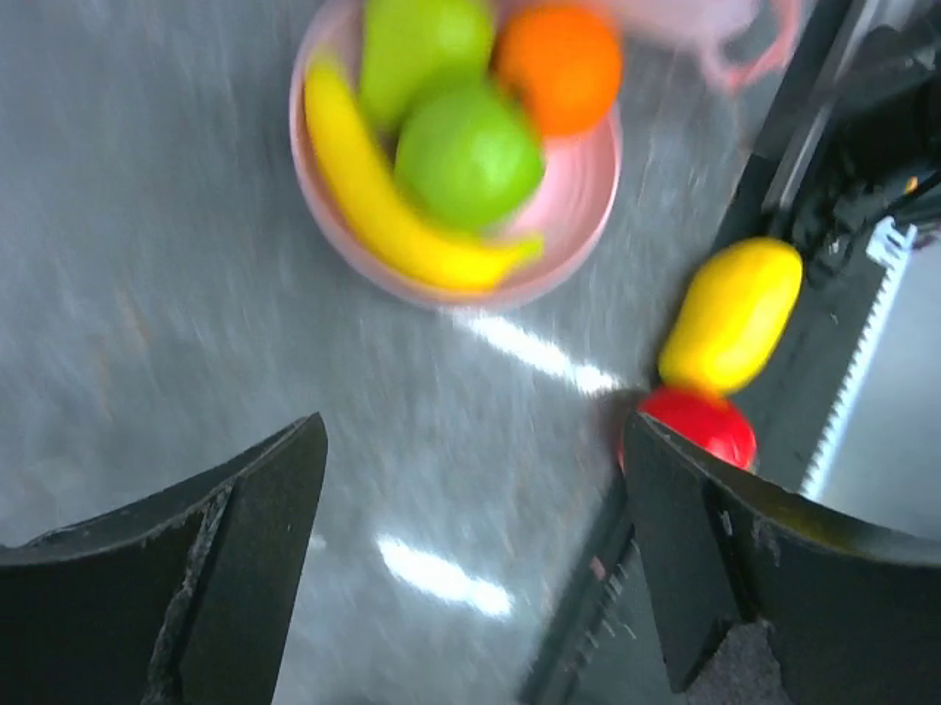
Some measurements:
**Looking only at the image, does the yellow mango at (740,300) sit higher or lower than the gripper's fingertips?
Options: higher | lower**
higher

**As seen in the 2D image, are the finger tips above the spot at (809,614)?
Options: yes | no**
yes

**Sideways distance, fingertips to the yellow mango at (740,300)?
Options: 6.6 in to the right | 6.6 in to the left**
6.6 in to the right

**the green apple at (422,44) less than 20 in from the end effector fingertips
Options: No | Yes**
Yes

